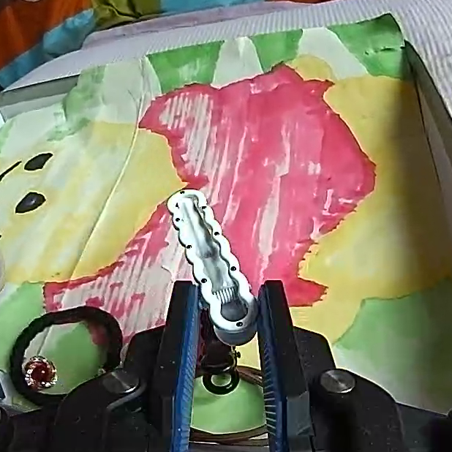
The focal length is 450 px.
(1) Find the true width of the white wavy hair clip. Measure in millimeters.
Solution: 13 mm.
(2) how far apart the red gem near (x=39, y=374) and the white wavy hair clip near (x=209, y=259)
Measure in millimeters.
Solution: 106 mm.
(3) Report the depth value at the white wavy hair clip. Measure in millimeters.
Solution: 120 mm.
